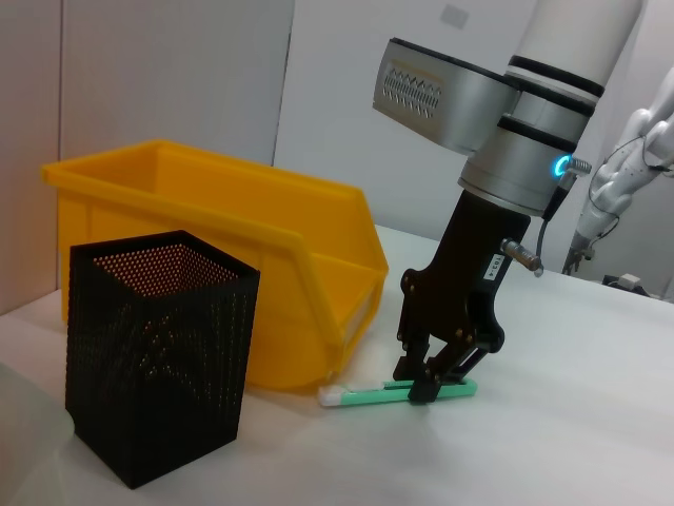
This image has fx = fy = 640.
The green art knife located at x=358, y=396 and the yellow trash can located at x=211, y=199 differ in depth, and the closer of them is the green art knife.
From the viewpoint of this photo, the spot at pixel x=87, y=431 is 354 millimeters away.
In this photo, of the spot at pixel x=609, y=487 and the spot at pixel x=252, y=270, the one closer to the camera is the spot at pixel x=252, y=270.
